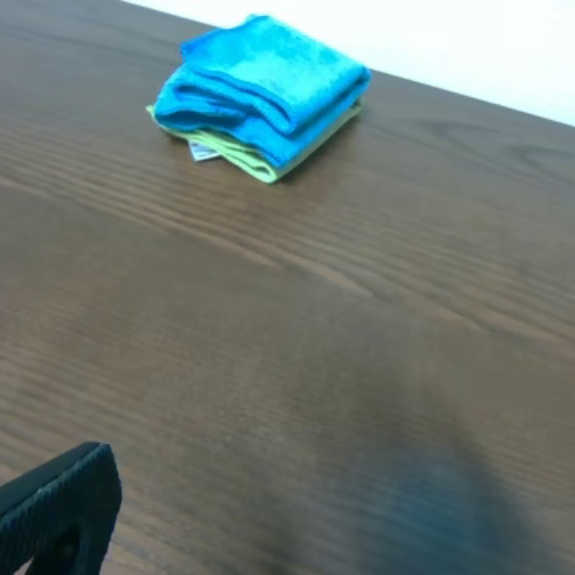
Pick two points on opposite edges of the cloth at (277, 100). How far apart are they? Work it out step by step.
True size ≈ 11.4 cm
Endpoints: (184, 56), (330, 125)
Apparent size = √((330 - 184)² + (125 - 56)²) = 161 px
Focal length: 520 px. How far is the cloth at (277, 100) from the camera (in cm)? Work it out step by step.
Depth = focal length × true size / apparent size = 520 × 11.4 / 161 = 36.8 cm
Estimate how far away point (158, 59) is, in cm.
50.4
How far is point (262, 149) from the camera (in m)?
0.361
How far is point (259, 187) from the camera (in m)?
0.384
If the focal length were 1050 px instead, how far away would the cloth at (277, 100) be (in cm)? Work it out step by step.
Depth = focal length × true size / apparent size = 1050 × 11.4 / 161 = 74.3 cm
